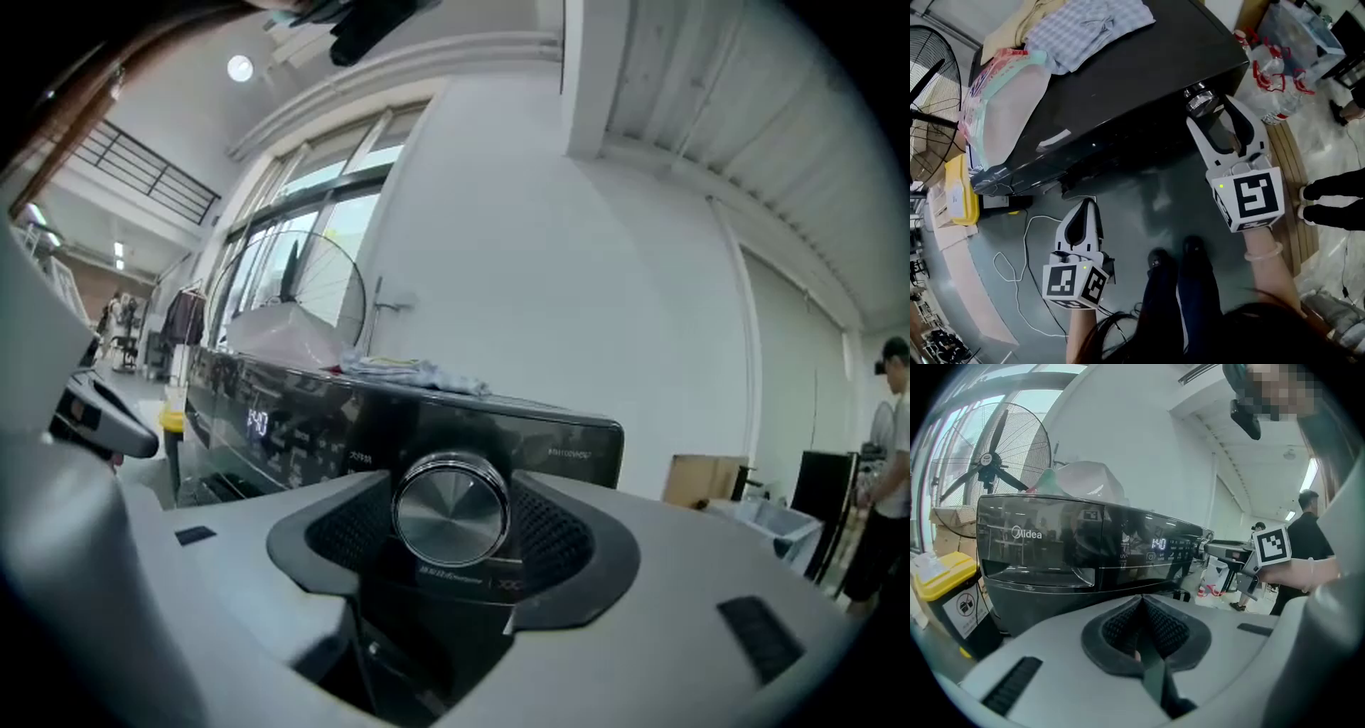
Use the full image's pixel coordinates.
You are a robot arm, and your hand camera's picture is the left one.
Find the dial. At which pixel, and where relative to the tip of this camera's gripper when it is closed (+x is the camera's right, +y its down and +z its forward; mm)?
(451, 513), offset (7, 27, -5)

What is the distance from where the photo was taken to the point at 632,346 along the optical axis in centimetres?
76.4

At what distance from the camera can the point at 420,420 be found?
0.433 ft

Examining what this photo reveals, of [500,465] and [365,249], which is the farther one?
[365,249]

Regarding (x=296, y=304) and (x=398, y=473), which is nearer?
(x=398, y=473)

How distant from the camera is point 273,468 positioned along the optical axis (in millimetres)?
139

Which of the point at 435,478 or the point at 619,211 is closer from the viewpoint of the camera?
the point at 435,478

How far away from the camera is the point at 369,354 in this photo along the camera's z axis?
96.1 cm

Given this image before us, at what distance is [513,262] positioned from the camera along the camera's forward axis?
90.5cm

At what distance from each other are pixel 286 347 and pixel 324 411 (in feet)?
0.647

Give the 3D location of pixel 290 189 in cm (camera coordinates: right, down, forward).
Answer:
(-191.0, -207.5, 175.7)

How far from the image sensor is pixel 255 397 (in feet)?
0.514

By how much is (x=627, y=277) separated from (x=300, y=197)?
9.500 ft

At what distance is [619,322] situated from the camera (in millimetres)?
786

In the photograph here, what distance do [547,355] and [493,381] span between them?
0.246m

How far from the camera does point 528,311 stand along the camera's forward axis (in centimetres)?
87.0

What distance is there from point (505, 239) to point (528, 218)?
18.1 centimetres

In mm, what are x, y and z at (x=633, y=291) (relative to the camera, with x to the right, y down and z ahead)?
(827, -339, 784)
